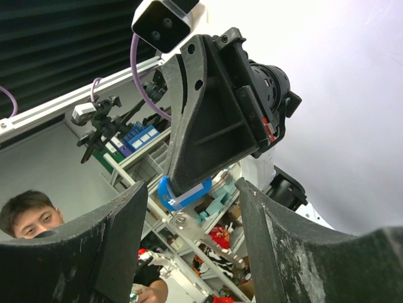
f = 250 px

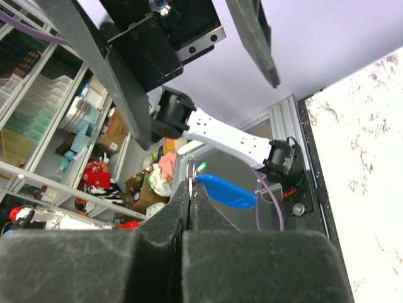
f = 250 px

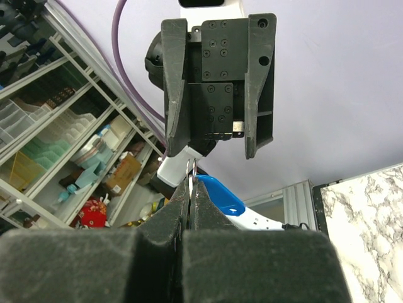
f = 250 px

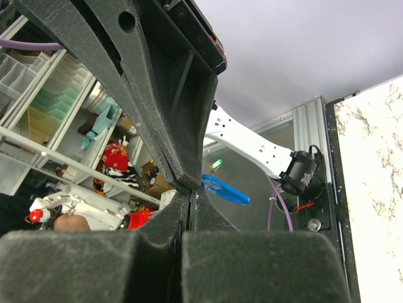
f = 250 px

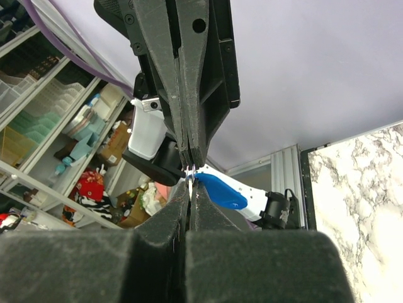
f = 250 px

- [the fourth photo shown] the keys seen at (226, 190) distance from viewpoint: 0.5 feet.
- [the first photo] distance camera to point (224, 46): 0.6 feet.
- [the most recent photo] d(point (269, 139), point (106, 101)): 6.8 feet.
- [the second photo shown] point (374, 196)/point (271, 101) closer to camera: Point (374, 196).
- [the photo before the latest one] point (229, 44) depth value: 2.1 feet.
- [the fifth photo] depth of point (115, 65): 2.2 feet.
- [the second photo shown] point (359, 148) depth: 1.9 feet.
